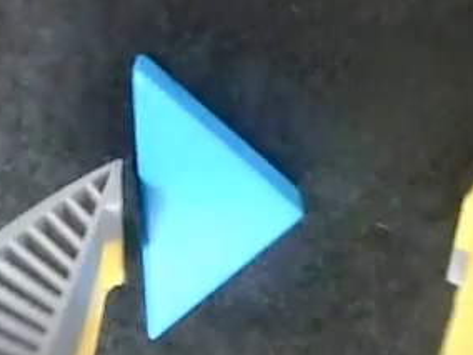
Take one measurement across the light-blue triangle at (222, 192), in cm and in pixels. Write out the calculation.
Actual span ≈ 2.3 cm
Edge pixels: (142, 197), (295, 188)
Span in pixels = sqrt((295 - 142)^2 + (197 - 188)^2) = 153 px
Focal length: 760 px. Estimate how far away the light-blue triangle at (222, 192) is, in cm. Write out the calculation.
Distance from the camera = focal length * actual span / span in pixels = 760 * 2.3 / 153 = 11.4 cm
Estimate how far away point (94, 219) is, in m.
0.108
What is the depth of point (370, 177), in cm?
11.6
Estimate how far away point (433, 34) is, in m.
0.107
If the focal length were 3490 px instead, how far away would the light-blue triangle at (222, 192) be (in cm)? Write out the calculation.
Distance from the camera = focal length * actual span / span in pixels = 3490 * 2.3 / 153 = 52.5 cm
